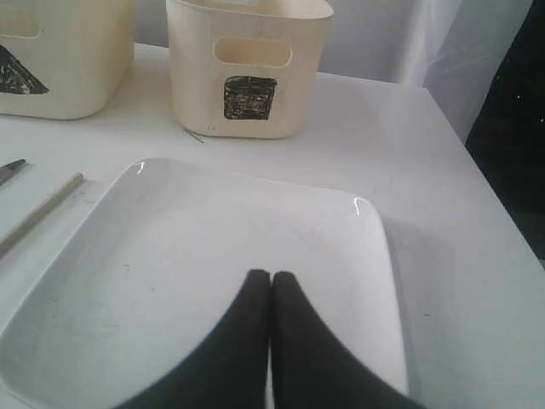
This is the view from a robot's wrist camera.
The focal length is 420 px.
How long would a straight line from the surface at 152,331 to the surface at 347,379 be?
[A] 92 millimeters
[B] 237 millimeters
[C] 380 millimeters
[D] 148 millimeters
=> B
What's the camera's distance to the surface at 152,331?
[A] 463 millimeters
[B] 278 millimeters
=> B
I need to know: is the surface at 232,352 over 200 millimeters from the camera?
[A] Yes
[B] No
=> B
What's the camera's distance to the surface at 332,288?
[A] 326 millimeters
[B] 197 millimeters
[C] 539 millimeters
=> A
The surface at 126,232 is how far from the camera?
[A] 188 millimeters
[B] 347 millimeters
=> B
